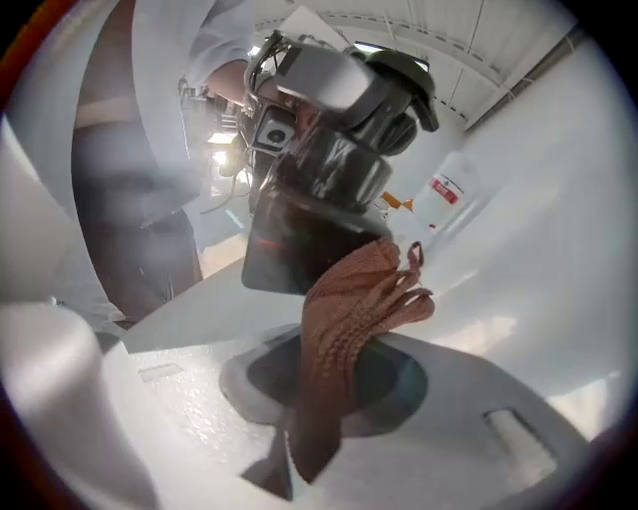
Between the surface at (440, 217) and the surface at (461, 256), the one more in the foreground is the surface at (461, 256).
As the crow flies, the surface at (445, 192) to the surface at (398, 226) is thirty-five centimetres.
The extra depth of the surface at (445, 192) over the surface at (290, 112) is fifty-seven centimetres.
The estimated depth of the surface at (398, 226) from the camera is ninety centimetres.
